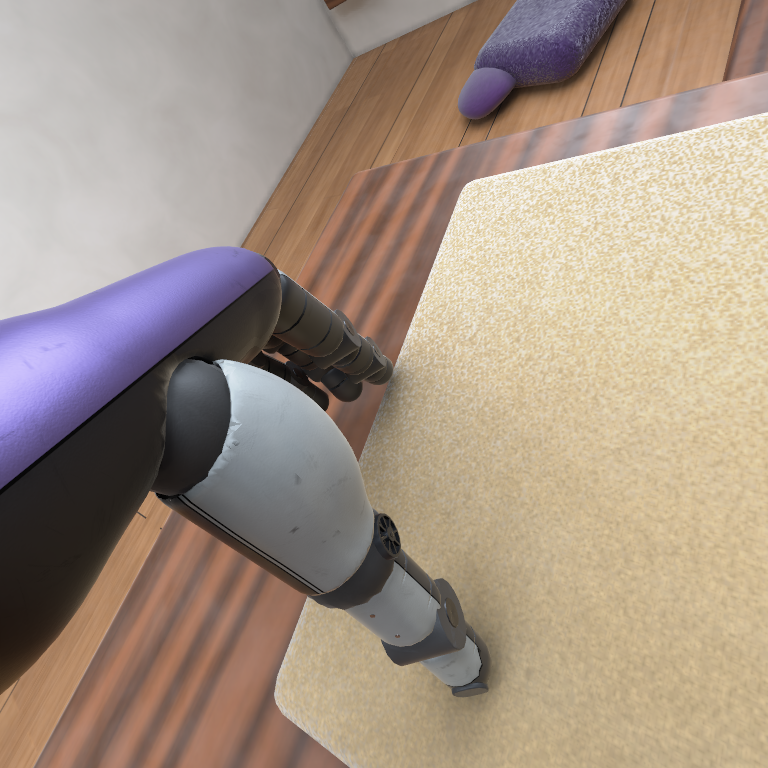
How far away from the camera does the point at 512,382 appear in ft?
0.990

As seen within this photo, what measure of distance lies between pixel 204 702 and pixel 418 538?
230mm

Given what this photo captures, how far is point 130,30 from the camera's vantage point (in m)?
2.166

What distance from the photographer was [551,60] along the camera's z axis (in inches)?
68.07

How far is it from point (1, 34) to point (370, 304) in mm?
2413

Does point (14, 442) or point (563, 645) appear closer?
point (14, 442)

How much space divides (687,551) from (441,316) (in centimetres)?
22.3

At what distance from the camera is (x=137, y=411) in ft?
0.341

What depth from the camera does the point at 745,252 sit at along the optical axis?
0.857 feet

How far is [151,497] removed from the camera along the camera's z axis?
198.1 centimetres

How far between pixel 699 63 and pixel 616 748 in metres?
2.003

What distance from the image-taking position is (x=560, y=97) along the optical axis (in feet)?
5.887

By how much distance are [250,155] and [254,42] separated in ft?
2.060

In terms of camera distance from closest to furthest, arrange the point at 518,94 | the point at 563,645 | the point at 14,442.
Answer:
the point at 14,442, the point at 563,645, the point at 518,94

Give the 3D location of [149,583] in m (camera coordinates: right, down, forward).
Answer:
(-0.233, 0.198, 0.454)

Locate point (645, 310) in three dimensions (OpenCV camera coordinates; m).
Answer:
(0.158, -0.044, 0.276)

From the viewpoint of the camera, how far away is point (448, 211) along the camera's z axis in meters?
0.483

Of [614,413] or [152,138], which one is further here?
[152,138]

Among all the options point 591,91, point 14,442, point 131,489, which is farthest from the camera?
point 591,91

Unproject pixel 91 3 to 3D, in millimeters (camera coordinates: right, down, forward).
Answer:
(-1303, -1696, 2039)

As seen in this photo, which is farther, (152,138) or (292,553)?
(152,138)

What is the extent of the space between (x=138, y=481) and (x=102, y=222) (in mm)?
2556

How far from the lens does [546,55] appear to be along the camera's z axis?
1.730 meters
